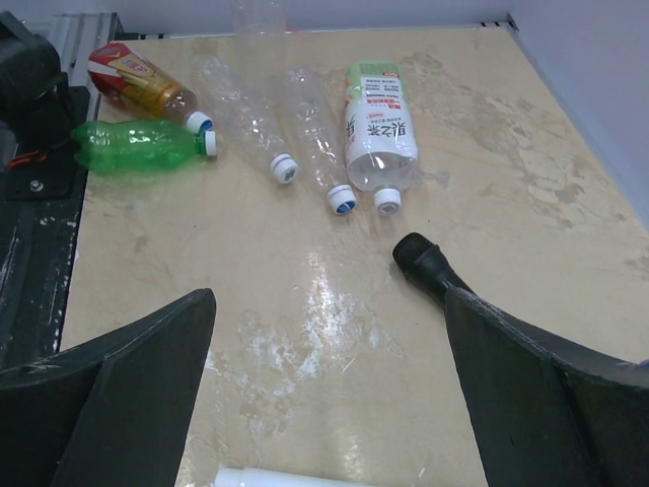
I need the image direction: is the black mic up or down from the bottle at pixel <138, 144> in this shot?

down

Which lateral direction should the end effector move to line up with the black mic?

right

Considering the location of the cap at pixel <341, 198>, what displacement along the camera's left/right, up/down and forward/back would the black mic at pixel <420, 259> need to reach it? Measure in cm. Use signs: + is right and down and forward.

(-8.1, -7.0, 5.1)

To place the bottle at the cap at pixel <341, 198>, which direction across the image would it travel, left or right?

right

